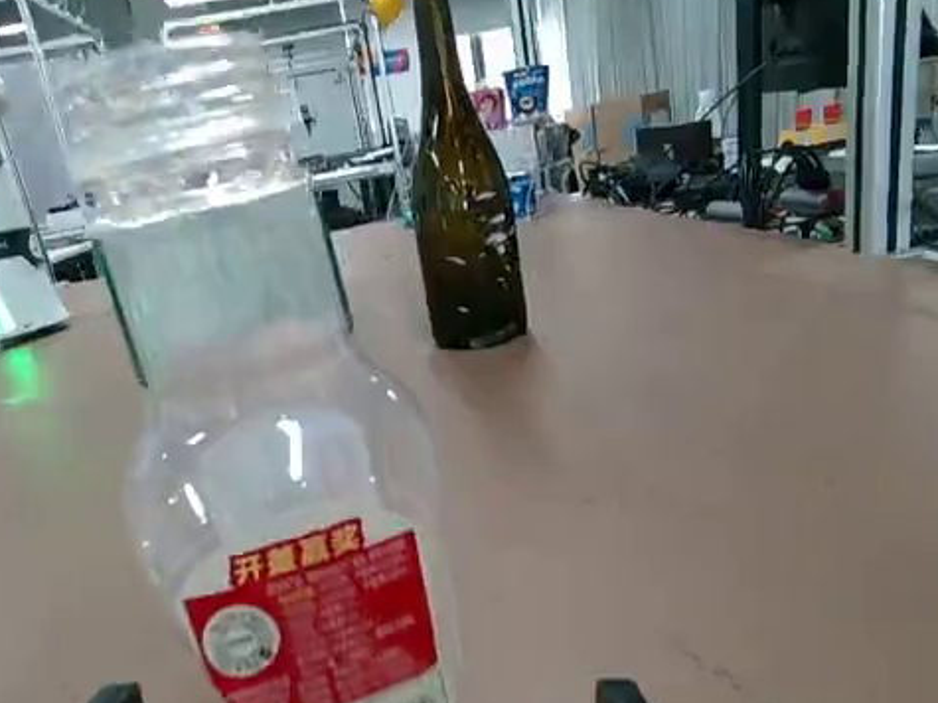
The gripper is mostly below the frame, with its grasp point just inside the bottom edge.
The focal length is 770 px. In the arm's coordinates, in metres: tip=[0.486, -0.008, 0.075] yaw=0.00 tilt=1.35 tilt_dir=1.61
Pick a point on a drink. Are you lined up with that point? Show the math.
Drink: at (303, 593)
Going straight down, the gripper lands at: (377, 683)
Gap right in the picture ≈ -0.005 m
Gap up in the picture ≈ -0.019 m (as if seen from straight overhead; perspective puts the point's pixel above the landing spot)
Picture right, in the arm's axes = (cos(yaw), sin(yaw)) = (cos(0.00), sin(0.00)) = (1.000, 0.000)
Picture up, in the arm's axes = (-sin(yaw), cos(yaw)) = (0.000, 1.000)
Move = gap right × picture right + gap up × picture up = -0.005 × (1.000, 0.000) + (-0.019) × (0.000, 1.000) = (-0.005, -0.019) m
Target = tip + move = (0.486, -0.008) + (-0.005, -0.019) = (0.481, -0.027) m
Distance to move = √((-0.005)² + (-0.019)²) = 0.01965 m
Lined up (within 0.02 m)? 0.01965 < 0.02, so yes
